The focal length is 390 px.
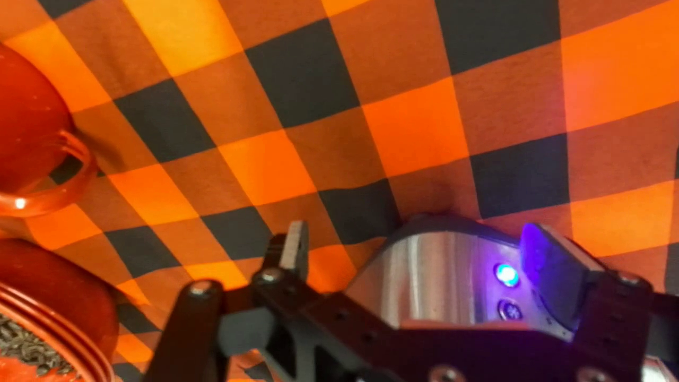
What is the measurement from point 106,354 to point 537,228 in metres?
0.284

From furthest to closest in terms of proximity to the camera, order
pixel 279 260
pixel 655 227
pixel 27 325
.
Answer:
pixel 27 325
pixel 655 227
pixel 279 260

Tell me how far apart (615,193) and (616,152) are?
22 mm

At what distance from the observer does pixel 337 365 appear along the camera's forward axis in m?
0.101

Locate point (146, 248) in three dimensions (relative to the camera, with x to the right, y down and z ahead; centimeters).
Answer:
(-13.2, 3.8, 26.5)

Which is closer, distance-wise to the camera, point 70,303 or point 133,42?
point 133,42

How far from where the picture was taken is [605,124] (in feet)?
0.526

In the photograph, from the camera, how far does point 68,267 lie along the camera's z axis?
0.873 ft

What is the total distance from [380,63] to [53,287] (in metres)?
0.243

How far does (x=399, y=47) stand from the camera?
0.511 feet

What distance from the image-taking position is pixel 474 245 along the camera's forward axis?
0.168 meters

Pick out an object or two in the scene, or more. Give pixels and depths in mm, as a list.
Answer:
- star-like symbol [510, 310]: 145 mm

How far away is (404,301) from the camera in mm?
155

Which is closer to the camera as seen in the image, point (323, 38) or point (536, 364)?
point (536, 364)

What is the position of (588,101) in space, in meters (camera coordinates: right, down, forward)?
(0.099, -0.036, 0.156)

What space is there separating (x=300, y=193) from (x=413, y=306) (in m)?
0.091

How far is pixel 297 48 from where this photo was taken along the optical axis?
16.6 centimetres

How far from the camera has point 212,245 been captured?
25.2cm
